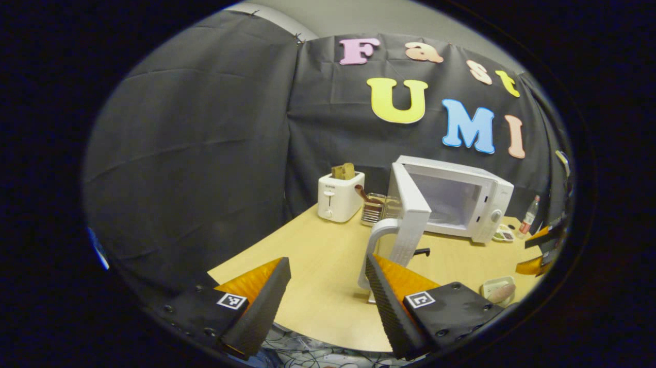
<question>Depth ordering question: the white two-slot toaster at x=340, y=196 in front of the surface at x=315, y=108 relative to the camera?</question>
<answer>yes</answer>
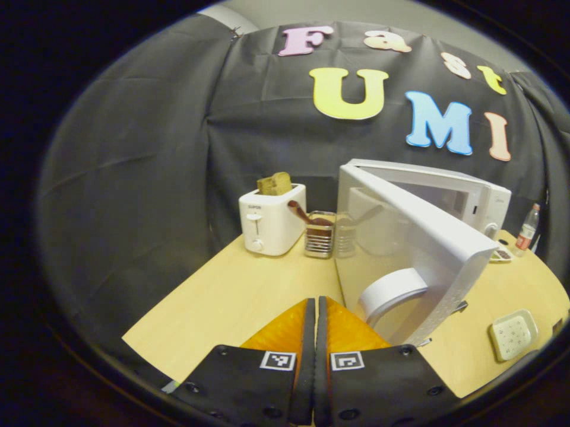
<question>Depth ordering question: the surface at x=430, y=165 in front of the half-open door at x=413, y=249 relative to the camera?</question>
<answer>no</answer>
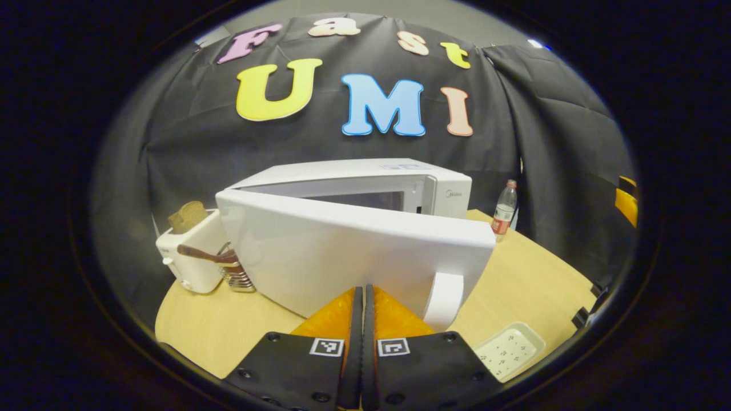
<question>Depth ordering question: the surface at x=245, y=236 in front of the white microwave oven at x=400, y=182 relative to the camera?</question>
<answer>yes</answer>
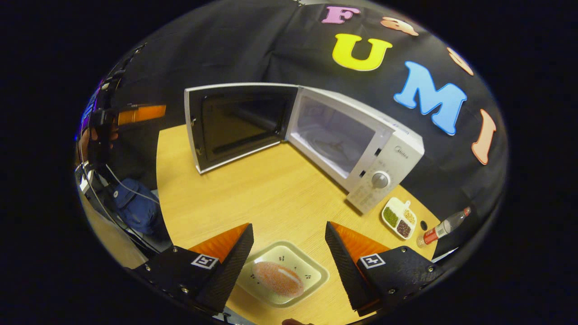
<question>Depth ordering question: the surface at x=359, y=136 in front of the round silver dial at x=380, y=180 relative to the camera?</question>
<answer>no</answer>
